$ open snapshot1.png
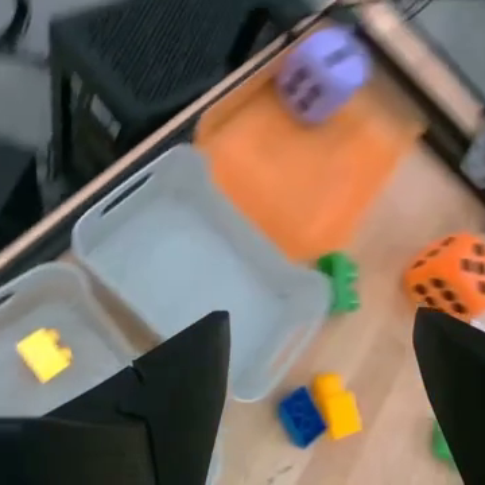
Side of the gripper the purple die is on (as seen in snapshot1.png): right
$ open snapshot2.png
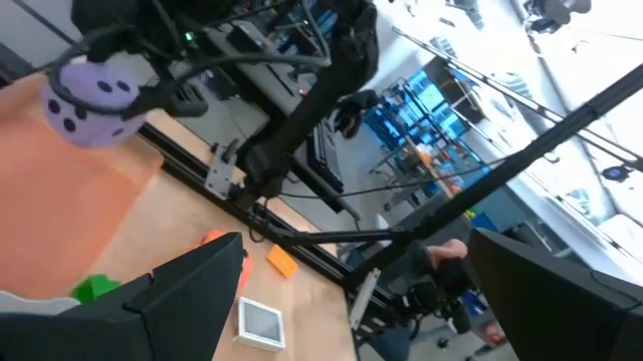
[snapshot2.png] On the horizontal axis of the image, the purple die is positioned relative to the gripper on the left.
